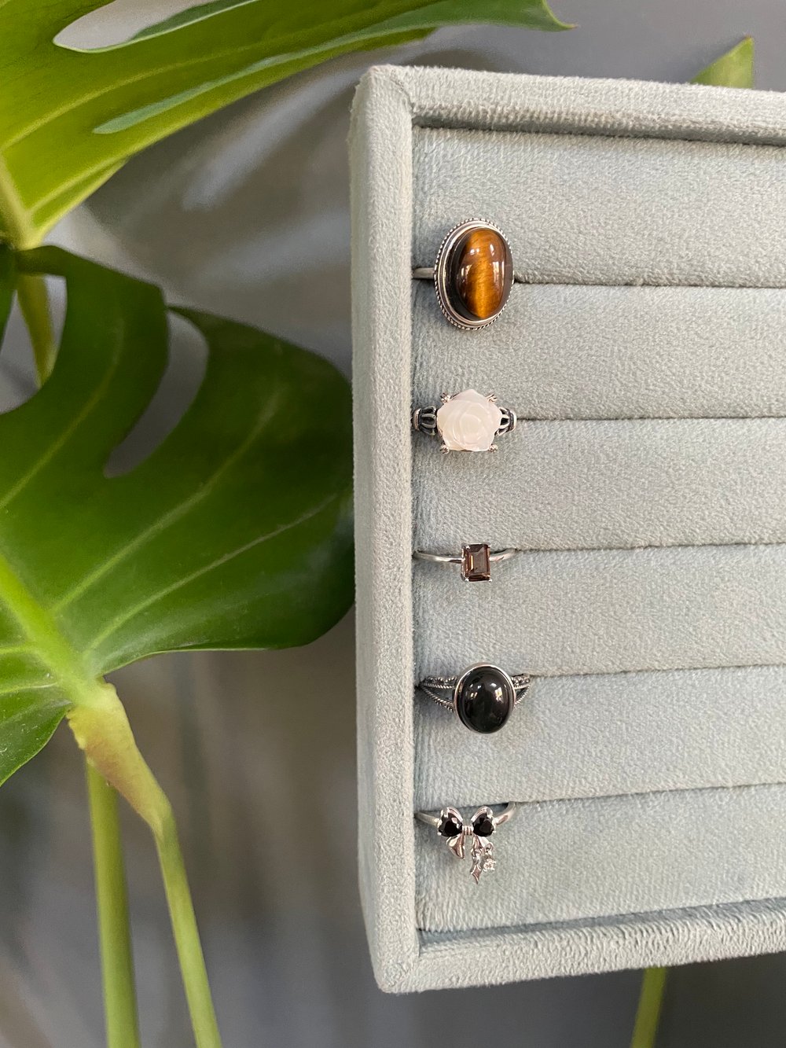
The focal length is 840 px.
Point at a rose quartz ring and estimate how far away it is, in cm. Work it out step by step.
Location: (465, 421)
Endpoints: (412, 421), (515, 422)
Span in pixels = sqrt((515 - 412)^2 + (422 - 421)^2) = 103 px
True span ≈ 1.9 cm
Depth = focal length * true span / span in pixels = 840 * 1.9 / 103 = 15.5 cm
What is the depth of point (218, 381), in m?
0.21
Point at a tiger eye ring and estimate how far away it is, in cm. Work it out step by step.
Location: (471, 274)
Endpoints: (467, 330), (477, 221)
Span in pixels = sqrt((477 - 467)^2 + (330 - 221)^2) = 109 px
True span ≈ 2.0 cm
Depth = focal length * true span / span in pixels = 840 * 2.0 / 109 = 15.4 cm
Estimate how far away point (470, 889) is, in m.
0.18
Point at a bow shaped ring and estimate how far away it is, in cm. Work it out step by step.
Location: (470, 829)
Endpoints: (415, 812), (493, 843)
Span in pixels = sqrt((493 - 415)^2 + (843 - 812)^2) = 84 px
True span ≈ 1.7 cm
Depth = focal length * true span / span in pixels = 840 * 1.7 / 84 = 17.0 cm
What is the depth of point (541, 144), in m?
0.17
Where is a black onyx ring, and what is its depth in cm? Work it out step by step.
Location: (479, 695)
Endpoints: (420, 689), (523, 697)
Span in pixels = sqrt((523 - 420)^2 + (697 - 689)^2) = 103 px
True span ≈ 2.0 cm
Depth = focal length * true span / span in pixels = 840 * 2.0 / 103 = 16.3 cm
